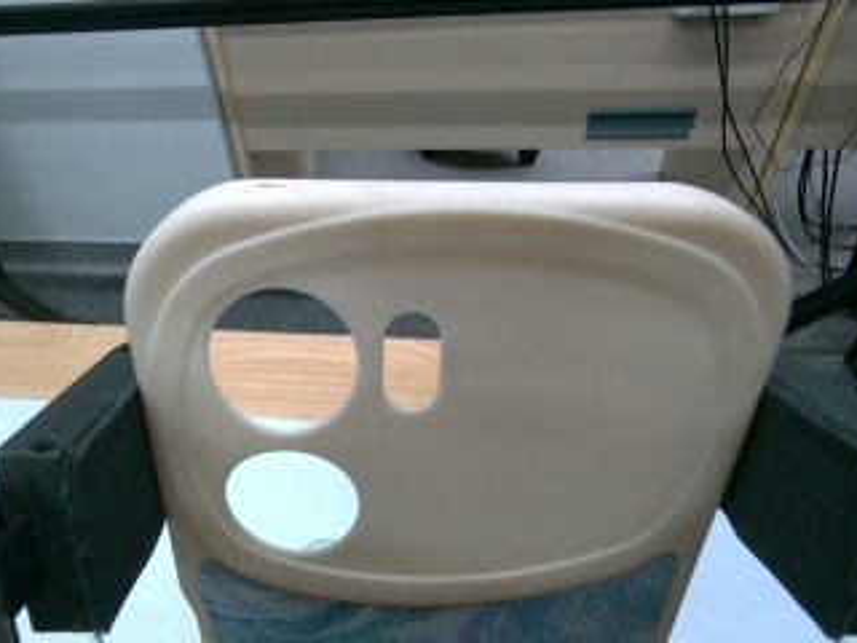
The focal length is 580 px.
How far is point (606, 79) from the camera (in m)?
1.177
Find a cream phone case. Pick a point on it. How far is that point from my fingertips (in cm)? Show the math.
Where the fingertips would meet: at (427, 354), depth ≈ 11.2 cm
Cream phone case: at (563, 403), depth ≈ 7.5 cm
Forward = object depth - fingertip depth = 7.5 - 11.2 = -3.7 cm
Right of the fingertips ≈ 1.5 cm
Down from the fingertips ≈ 0.4 cm
Straight-line distance = sqrt(forward^2 + right^2 + down^2) = sqrt((-3.7)^2 + 1.5^2 + 0.4^2) = 4.0 cm
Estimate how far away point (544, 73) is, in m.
1.191
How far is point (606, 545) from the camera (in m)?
0.083
